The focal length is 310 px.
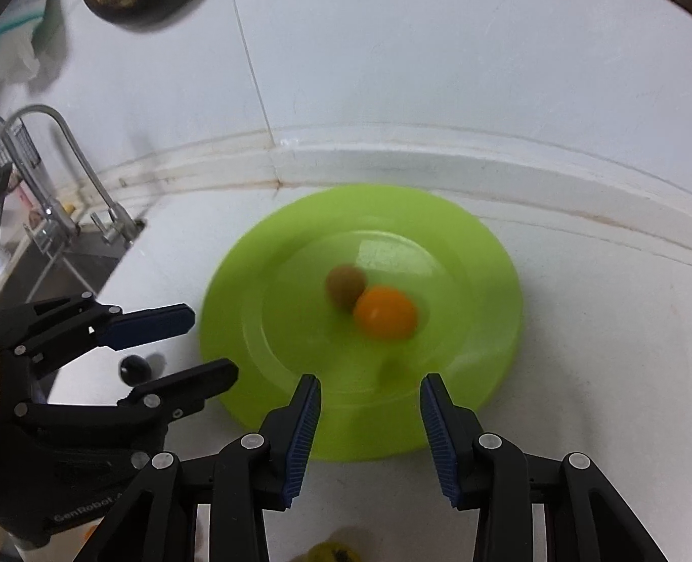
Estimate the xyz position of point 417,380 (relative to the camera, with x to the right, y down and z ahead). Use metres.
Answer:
(0.040, 0.056, 0.165)

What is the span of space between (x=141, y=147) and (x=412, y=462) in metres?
0.49

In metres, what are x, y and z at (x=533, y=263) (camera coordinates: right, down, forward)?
(0.146, -0.015, 0.213)

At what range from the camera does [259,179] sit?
1.094ft

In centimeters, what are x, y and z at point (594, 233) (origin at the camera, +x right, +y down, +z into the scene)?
(23.0, -4.9, 22.2)

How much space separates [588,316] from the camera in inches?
6.91

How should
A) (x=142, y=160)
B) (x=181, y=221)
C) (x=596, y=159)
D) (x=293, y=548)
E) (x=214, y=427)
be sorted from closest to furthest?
(x=293, y=548) < (x=214, y=427) < (x=596, y=159) < (x=181, y=221) < (x=142, y=160)

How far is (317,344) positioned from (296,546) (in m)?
0.13

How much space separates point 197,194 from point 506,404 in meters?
0.40

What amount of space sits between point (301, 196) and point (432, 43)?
195mm

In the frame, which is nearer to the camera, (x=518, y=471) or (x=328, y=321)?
(x=518, y=471)

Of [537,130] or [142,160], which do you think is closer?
[537,130]

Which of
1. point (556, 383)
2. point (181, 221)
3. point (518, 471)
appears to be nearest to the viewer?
point (518, 471)

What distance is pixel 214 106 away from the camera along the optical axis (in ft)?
0.92

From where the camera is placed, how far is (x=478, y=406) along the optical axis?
139 millimetres

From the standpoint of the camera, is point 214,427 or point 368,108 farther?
point 368,108

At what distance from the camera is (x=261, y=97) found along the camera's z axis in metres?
0.26

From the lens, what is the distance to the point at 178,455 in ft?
0.53

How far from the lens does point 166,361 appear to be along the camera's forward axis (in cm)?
21.1

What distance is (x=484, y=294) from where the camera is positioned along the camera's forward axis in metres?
0.18

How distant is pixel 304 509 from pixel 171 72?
1.352ft

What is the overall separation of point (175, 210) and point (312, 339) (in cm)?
28.2

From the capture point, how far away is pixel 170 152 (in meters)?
0.35
